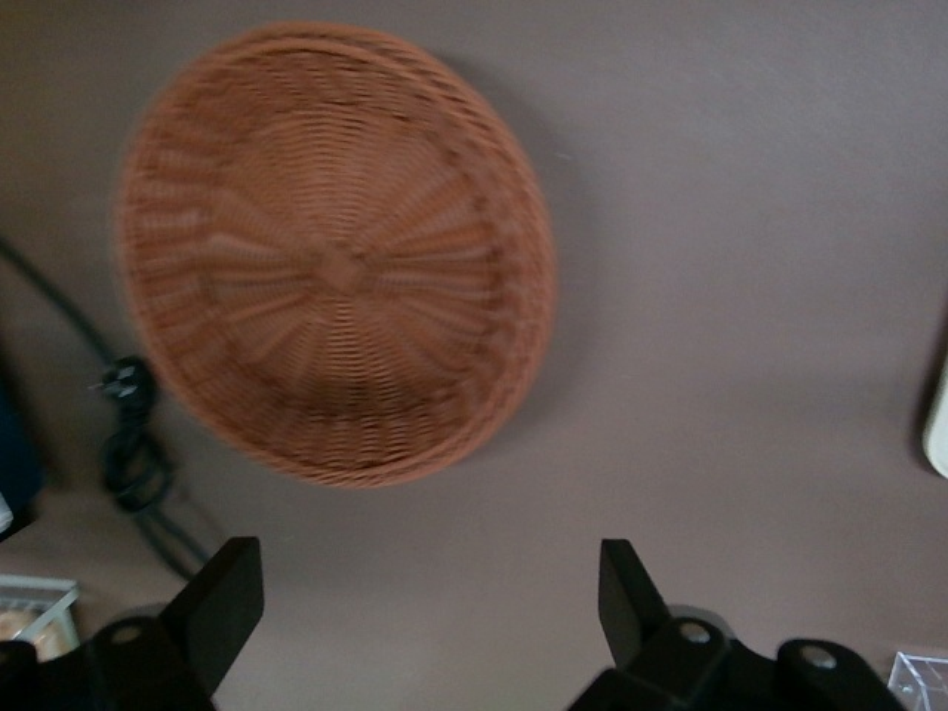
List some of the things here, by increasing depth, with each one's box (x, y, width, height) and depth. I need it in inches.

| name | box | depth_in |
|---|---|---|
| round wicker basket | [117, 22, 438, 465] | 15.8 |
| dark blue box | [0, 384, 43, 155] | 18.7 |

